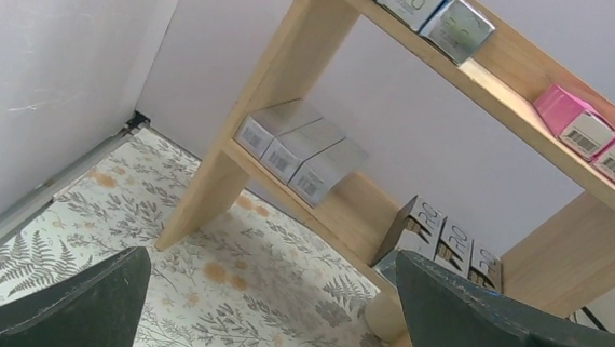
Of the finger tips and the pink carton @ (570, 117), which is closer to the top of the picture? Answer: The pink carton @ (570, 117).
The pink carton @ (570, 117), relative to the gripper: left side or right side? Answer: Right.
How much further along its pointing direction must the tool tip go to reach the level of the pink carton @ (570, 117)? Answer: About 0.225 metres.
